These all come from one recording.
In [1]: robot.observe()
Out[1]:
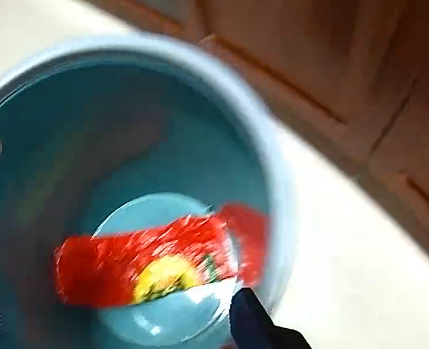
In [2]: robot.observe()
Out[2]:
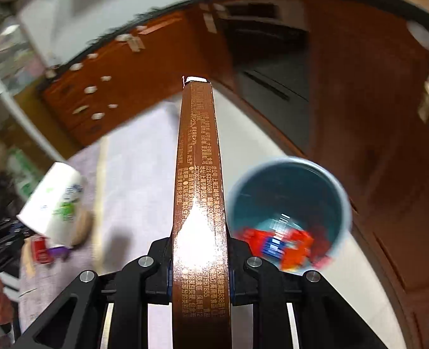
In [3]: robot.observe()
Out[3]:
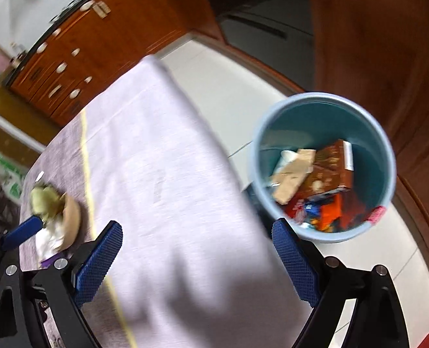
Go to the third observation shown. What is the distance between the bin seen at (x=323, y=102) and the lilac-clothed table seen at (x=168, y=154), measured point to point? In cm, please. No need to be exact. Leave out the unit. 27
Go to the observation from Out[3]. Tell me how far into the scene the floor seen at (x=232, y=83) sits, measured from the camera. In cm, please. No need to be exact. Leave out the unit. 96
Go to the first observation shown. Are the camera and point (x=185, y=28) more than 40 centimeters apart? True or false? True.
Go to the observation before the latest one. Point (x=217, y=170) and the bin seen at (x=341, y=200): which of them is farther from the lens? bin seen at (x=341, y=200)
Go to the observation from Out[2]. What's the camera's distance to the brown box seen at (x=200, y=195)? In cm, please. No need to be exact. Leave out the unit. 9
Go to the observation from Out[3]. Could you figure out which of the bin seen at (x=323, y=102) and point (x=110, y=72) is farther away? point (x=110, y=72)
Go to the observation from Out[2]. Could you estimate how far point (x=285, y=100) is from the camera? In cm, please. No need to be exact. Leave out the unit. 68
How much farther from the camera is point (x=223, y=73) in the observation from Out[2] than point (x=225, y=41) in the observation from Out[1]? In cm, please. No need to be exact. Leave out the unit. 59
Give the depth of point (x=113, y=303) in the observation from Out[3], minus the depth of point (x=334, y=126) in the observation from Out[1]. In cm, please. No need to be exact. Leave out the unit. -32
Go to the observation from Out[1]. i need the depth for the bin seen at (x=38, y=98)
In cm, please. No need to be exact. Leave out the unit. 23
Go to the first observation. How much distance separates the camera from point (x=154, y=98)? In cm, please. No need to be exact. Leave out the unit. 25
